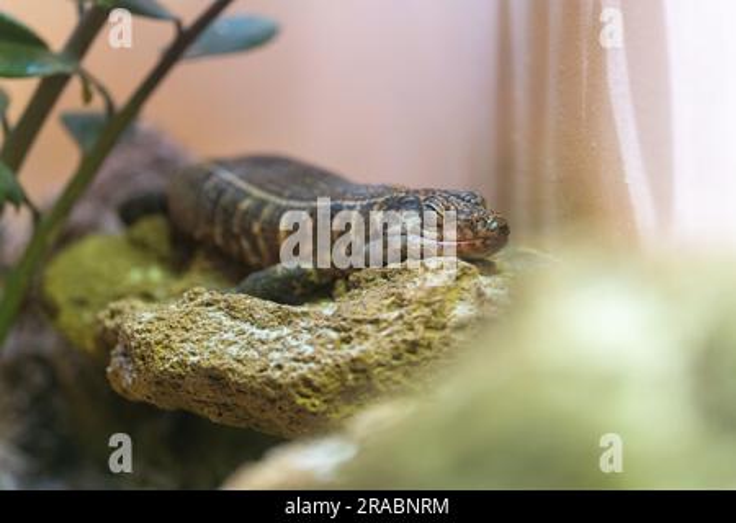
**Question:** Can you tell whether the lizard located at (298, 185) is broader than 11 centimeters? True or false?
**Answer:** false

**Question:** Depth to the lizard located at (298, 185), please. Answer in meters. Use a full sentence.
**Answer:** The range from the camera to the lizard located at (298, 185) is 0.781 meters.

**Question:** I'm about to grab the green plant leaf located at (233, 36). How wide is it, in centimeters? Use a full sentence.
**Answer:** The breadth of the green plant leaf located at (233, 36) is about 2.4 centimeters.

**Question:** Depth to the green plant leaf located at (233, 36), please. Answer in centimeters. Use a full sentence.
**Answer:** The distance from the camera to the green plant leaf located at (233, 36) is 85.8 centimeters.

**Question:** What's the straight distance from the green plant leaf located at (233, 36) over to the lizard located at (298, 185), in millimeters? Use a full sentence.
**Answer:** Between the green plant leaf located at (233, 36) and the lizard located at (298, 185), the distance is 138 millimeters.

